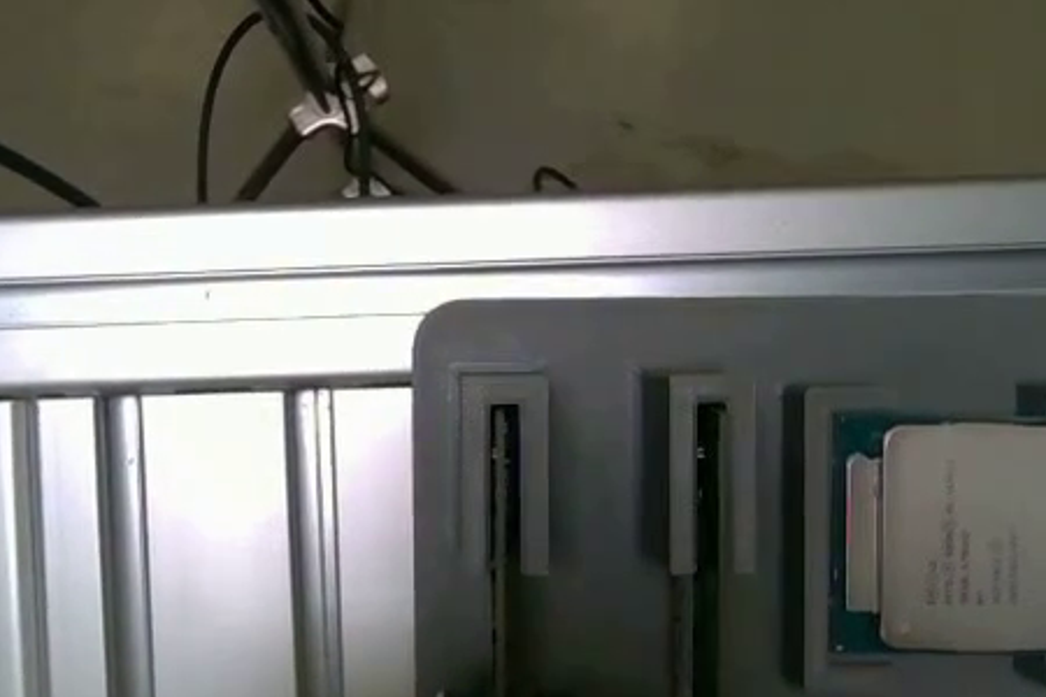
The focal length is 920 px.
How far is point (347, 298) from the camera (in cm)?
18.9
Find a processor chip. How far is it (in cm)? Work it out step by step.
Pixel: (982, 500)
Opposite edges: (984, 424), (984, 649)
Size in the image = 649 - 424 = 225 px
Physical size ≈ 4.2 cm
Distance from the camera = focal length · physical size / size in the image = 920 · 4.2 / 225 = 17.2 cm
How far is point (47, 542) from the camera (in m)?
0.188
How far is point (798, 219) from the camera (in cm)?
18.9
